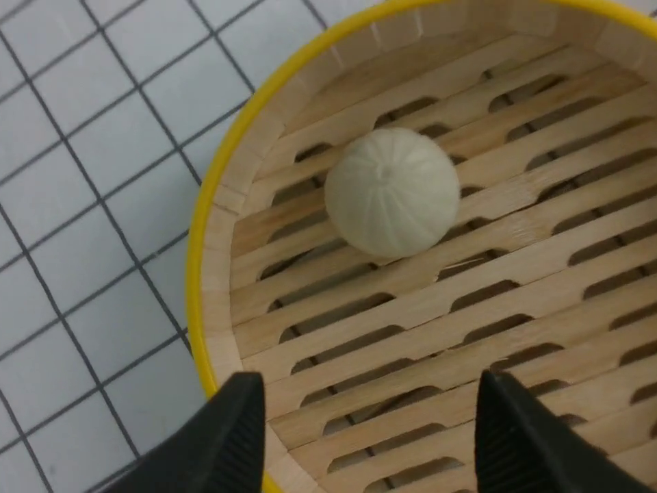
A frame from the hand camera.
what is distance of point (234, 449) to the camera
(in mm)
The depth is 96 mm.
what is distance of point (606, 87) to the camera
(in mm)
The depth is 231 mm.
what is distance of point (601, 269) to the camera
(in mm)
The depth is 230 mm.
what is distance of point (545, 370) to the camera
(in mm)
The depth is 233 mm.
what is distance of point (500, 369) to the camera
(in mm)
The depth is 240 mm.
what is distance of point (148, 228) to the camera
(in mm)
The depth is 313 mm.
